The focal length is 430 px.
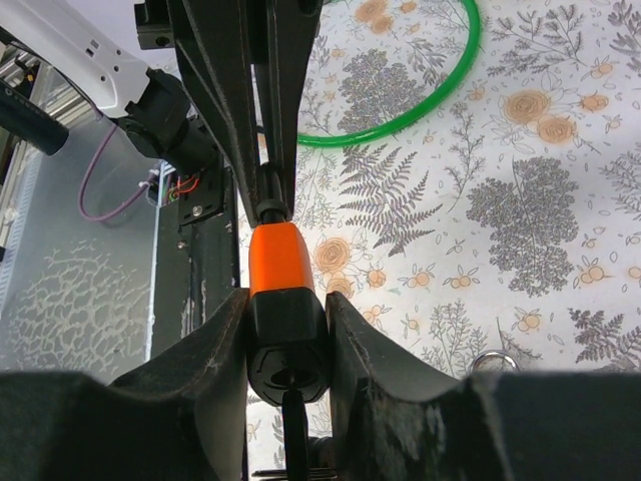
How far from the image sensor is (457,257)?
398 millimetres

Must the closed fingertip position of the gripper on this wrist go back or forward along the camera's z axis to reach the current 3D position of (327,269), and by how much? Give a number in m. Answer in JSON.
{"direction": "forward", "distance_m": 0.300}

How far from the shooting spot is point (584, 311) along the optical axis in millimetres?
338

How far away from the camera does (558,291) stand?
0.351 metres

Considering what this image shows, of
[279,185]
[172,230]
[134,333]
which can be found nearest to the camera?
[279,185]

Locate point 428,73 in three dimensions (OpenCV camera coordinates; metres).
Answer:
(0.122, -0.190, 0.504)

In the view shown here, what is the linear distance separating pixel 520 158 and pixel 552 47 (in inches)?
5.24

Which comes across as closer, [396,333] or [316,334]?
[316,334]

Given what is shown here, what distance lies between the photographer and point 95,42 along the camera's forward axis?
1.417 ft

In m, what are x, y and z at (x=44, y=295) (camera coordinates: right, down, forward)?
(-0.431, 0.085, 0.644)

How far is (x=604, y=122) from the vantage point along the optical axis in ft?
1.291

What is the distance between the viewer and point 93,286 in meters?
0.600

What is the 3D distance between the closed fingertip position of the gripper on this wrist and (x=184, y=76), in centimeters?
10.9

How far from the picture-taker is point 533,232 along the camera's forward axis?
0.379 m

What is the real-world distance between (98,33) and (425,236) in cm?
39.3

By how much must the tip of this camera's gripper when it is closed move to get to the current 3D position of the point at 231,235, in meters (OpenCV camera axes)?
(-0.099, -0.025, 0.378)

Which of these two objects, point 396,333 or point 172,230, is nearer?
point 396,333

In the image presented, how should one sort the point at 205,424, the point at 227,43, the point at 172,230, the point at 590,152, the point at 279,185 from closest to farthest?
the point at 205,424 → the point at 227,43 → the point at 279,185 → the point at 590,152 → the point at 172,230

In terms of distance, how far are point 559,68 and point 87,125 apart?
794mm

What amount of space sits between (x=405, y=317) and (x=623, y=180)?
0.685 feet

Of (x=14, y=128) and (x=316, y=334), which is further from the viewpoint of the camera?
(x=14, y=128)

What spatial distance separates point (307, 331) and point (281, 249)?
1.02 inches

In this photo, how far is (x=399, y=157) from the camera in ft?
1.548

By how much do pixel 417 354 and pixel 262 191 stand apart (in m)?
0.267

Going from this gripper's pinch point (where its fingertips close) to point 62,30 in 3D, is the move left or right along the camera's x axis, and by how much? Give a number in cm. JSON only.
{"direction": "left", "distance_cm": 24.0}

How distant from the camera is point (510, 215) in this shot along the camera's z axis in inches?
15.49

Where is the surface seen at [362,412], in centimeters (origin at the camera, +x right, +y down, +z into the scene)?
(0.6, 2.5, 6.4)
